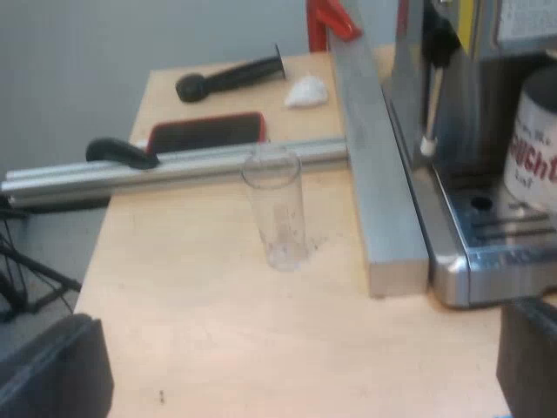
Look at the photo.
- Pushing the white mug away from the thick metal bar: right or left, camera view?
A) left
B) right
- B
- If this image were split down the middle into two tiles, which tile would hold the white mug, right or left?
A) left
B) right
- B
